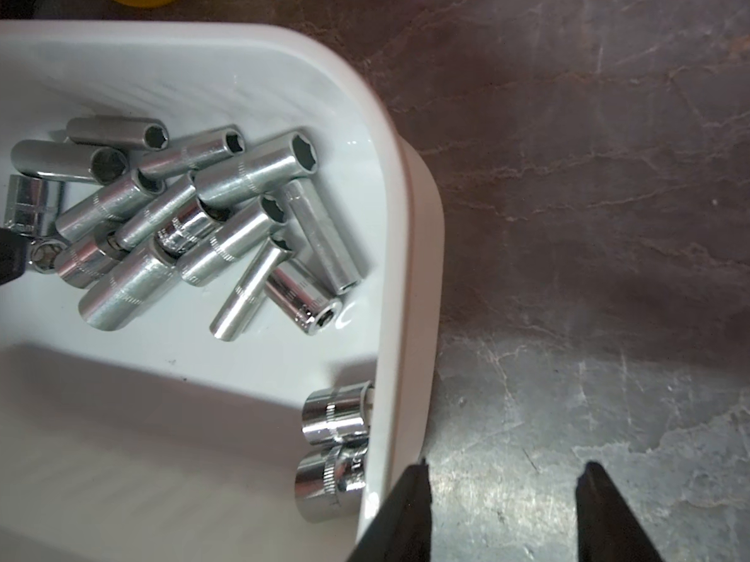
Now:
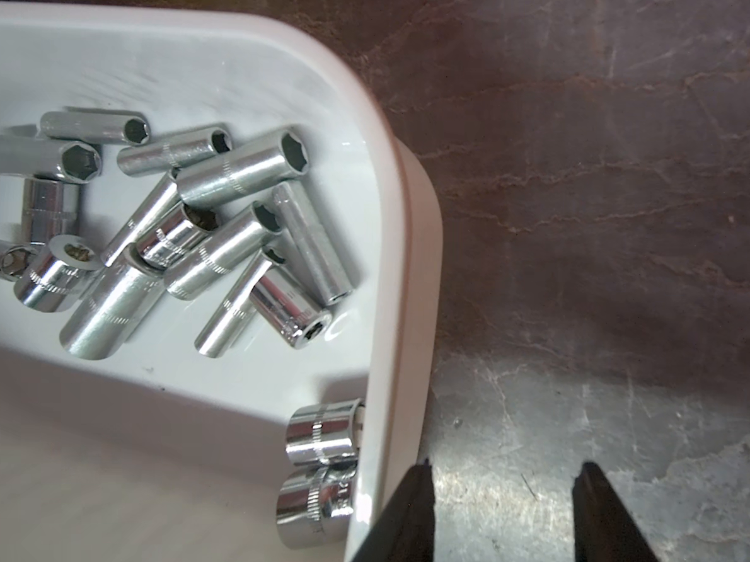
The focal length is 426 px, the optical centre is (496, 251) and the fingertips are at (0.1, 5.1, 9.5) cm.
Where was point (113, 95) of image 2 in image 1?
[134, 104]
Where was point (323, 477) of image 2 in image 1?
[337, 455]
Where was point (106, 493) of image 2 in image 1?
[134, 476]
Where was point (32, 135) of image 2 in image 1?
[61, 141]
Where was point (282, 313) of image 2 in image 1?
[295, 301]
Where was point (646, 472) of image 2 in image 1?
[641, 443]
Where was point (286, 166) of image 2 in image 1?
[296, 166]
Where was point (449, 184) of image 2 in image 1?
[449, 178]
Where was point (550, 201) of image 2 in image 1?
[544, 191]
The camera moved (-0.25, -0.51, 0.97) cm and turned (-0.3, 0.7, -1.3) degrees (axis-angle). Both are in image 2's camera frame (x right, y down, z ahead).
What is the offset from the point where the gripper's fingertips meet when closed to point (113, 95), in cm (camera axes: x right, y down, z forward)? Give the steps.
Match in image 1: (134, 104)
Lens distortion: small
Without the rotation = (134, 104) rotated by (0.3, -0.7, 1.3) degrees = (128, 92)
Shift in x = 128 - 113 = 15 px
Pixels from centre = 128 - 496 = -368 px
Depth = (focal length * move right - pixels from centre * move ahead) / shift = (426 * (-0.25) - (-368) * 0.97) / 15 = (-106.5 - (-356.96)) / 15 = 250.46 / 15 = 16.7 cm
Right of the camera: about -15.1 cm
Down from the camera: about -5.7 cm
From the fingertips = (right, down, depth) - fingertips = (-15.1, -5.7, 16.7) - (0.1, 5.1, 9.5) = (-15.2, -10.8, 7.2) cm
Is that point where the fingertips would close? no
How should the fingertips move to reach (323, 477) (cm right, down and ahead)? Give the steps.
Match in image 1: (337, 455)
Lens distortion: small
Without the rotation = (337, 455) rotated by (0.3, -0.7, 1.3) degrees = (327, 449)
Shift in y = 449 - 477 = -28 px
Pixels from centre = 449 - 251 = 198 px
Depth = (focal length * move down - pixels from centre * move ahead) / shift = (426 * (-0.51) - 198 * 0.97) / (-28) = (-217.26 - 192.06) / (-28) = -409.32 / (-28) = 14.6 cm
Right of the camera: about -6.0 cm
Down from the camera: about 7.2 cm
From the fingertips = (right, down, depth) - fingertips = (-6.0, 7.2, 14.6) - (0.1, 5.1, 9.5) = (-6.1, 2.1, 5.1) cm
Is that point where the fingertips would close? no
